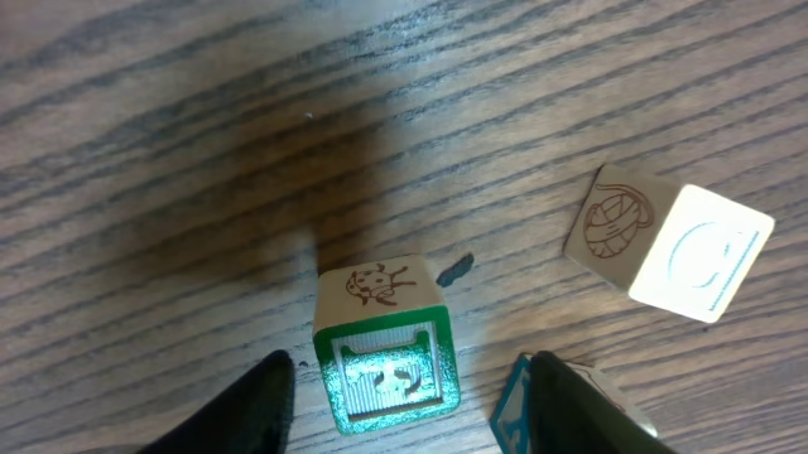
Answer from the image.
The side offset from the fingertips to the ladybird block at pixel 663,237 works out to 2 inches to the right.
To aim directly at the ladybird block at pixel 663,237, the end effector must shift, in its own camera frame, up.
